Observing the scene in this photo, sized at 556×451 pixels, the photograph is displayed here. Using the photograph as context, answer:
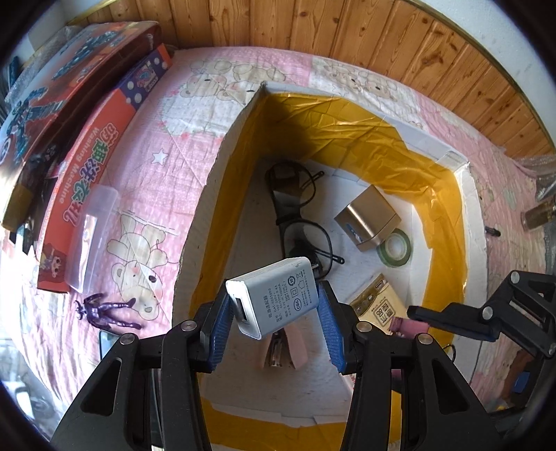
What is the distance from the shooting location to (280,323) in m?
0.094

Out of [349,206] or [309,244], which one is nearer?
[349,206]

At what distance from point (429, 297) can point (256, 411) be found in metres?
0.229

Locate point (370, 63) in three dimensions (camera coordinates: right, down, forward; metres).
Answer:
(0.214, -0.375, 0.338)

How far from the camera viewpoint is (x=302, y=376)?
0.191 metres

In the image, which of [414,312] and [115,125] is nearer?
[414,312]

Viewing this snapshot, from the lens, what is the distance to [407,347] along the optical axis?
0.210 ft

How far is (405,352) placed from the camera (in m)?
0.061

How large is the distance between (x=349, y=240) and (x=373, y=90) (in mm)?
320

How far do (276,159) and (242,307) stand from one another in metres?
0.191

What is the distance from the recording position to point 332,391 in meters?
0.186

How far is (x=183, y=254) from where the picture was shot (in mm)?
103

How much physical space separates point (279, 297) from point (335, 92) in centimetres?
35.6

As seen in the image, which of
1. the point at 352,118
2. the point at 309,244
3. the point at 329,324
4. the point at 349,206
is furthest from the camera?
the point at 309,244

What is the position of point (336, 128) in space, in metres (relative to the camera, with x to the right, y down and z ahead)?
(0.057, -0.095, 0.178)

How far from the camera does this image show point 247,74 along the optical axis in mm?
310

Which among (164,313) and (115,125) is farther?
(115,125)

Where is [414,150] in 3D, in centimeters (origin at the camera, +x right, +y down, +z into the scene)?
(13.9, -7.9, 17.0)

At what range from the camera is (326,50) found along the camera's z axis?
0.339 meters

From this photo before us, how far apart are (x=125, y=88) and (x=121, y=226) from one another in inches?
9.22

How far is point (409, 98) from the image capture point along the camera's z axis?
33.2cm

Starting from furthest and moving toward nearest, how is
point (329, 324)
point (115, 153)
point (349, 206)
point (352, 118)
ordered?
point (115, 153) > point (349, 206) > point (352, 118) > point (329, 324)

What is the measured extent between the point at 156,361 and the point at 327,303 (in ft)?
0.264
